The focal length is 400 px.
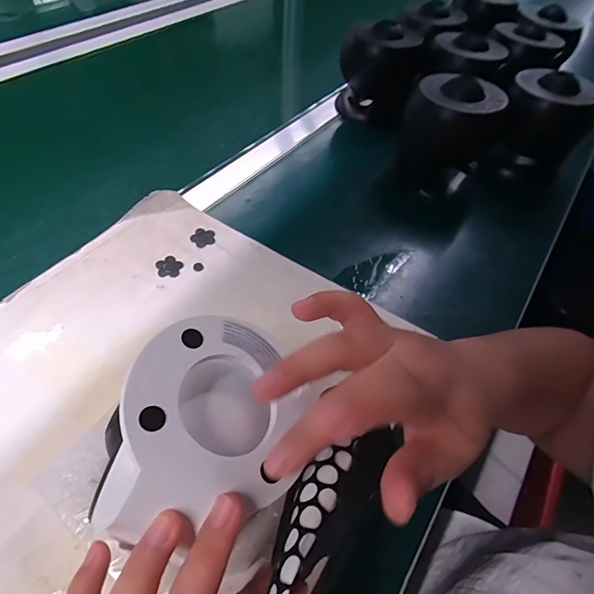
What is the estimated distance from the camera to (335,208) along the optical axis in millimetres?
495

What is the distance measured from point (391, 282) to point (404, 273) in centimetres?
2.0

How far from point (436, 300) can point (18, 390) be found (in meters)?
0.38

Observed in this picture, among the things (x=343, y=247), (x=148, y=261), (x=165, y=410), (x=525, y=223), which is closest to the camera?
(x=165, y=410)

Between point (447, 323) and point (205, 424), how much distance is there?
0.905 feet

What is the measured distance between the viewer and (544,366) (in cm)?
26.5

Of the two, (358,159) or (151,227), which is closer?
(151,227)

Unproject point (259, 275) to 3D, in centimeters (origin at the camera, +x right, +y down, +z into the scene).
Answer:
(-3.8, -2.2, 40.9)

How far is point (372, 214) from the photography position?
490 millimetres

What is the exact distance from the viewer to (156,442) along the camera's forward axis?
0.532 ft

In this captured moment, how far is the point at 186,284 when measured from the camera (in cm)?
39.7

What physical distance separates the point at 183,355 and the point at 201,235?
270mm

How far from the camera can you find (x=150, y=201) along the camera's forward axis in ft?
1.47

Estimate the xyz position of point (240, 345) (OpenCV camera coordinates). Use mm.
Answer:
(-29, 25, 206)

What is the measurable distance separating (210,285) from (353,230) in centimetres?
18.4

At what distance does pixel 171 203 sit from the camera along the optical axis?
45.5 centimetres

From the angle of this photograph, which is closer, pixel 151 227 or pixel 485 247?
pixel 151 227

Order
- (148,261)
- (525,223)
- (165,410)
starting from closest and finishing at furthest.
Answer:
(165,410) < (148,261) < (525,223)

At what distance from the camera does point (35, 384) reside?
32.1 cm

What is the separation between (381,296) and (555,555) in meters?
0.24

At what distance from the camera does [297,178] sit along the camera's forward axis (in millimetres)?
523

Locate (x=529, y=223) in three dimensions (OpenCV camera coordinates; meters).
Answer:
(0.300, -0.095, 0.515)

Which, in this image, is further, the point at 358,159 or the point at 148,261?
the point at 358,159
